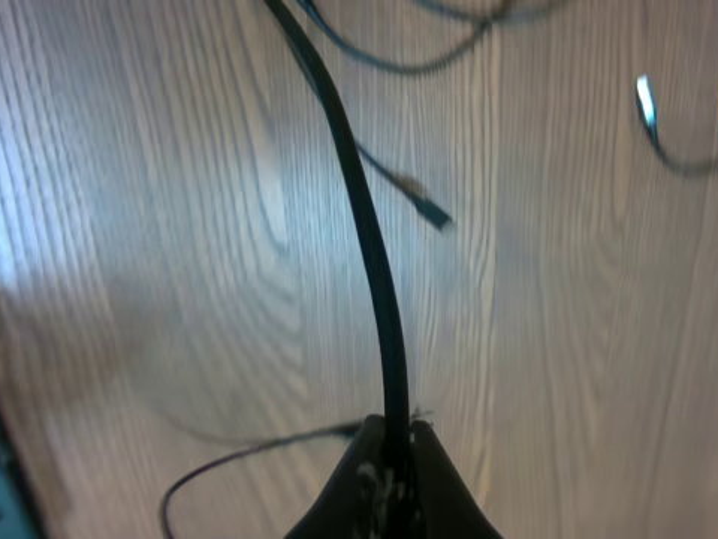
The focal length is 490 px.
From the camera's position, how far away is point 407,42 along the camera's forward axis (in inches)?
12.66

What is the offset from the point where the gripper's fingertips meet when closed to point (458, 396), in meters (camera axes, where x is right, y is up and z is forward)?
(0.082, -0.079, 0.334)

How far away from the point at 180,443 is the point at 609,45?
0.448 meters

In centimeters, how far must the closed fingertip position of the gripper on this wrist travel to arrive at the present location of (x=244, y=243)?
27.0

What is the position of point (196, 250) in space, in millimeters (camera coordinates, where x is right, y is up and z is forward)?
(-109, 13, 341)

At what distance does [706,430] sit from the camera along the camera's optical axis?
520 millimetres

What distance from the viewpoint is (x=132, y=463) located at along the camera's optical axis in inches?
15.19

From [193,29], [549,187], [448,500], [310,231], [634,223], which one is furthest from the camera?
[634,223]

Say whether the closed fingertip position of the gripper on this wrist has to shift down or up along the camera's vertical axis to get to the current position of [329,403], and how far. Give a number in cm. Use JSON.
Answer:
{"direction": "down", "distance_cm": 7.6}

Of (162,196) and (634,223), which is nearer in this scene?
(162,196)

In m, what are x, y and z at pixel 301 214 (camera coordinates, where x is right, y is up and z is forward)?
(-0.039, 0.038, 0.346)

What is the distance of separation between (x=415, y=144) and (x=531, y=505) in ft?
1.306

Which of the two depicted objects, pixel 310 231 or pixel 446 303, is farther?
pixel 446 303

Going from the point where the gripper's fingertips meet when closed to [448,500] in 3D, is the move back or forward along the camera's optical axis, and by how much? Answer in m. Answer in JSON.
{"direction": "back", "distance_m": 0.033}

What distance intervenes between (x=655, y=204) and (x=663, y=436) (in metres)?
0.276

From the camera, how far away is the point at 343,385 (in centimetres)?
40.0

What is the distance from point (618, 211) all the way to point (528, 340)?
0.136 metres

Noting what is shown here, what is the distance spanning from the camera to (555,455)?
0.480 m

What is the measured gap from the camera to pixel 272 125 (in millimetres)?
323

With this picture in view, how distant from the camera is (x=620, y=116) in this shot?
1.211ft

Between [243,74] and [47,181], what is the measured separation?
0.135 metres

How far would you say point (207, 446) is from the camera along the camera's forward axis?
0.394m

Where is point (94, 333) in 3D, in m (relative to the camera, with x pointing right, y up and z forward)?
(-0.179, -0.043, 0.347)

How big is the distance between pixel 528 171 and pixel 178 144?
251 mm

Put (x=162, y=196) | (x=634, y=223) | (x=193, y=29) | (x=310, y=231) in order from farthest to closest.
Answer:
(x=634, y=223)
(x=310, y=231)
(x=162, y=196)
(x=193, y=29)

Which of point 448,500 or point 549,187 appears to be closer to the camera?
point 448,500

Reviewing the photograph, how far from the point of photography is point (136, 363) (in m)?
0.359
